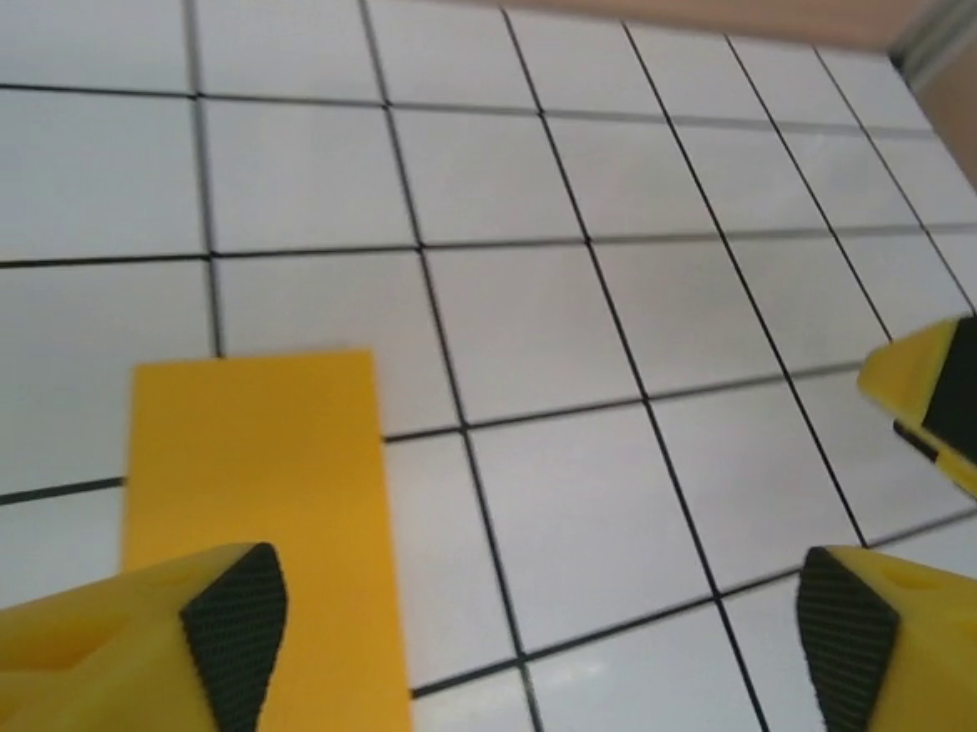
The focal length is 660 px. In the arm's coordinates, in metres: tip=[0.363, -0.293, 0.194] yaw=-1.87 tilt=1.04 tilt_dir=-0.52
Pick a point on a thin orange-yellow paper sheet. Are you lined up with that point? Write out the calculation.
Thin orange-yellow paper sheet: pixel (251, 448)
Spot straight below the gripper: (362, 670)
Offset right in the image ≈ -0.055 m
Offset up in the image ≈ 0.079 m
Image right, in the arm's axes = (cos(yaw), sin(yaw)) = (cos(-1.87), sin(-1.87)) = (-0.295, -0.956)
Image up, in the arm's axes = (-sin(yaw), cos(yaw)) = (0.956, -0.295)
Move = offset right × image right + offset up × image up = -0.055 × (-0.295, -0.956) + 0.079 × (0.956, -0.295) = (0.092, 0.029) m
Target = tip + move = (0.363, -0.293) + (0.092, 0.029) = (0.455, -0.264) m
Distance to move = √(0.092² + 0.029²) = 0.096 m
Lined up (within 0.02 m)? 0.096 ≥ 0.02, so no
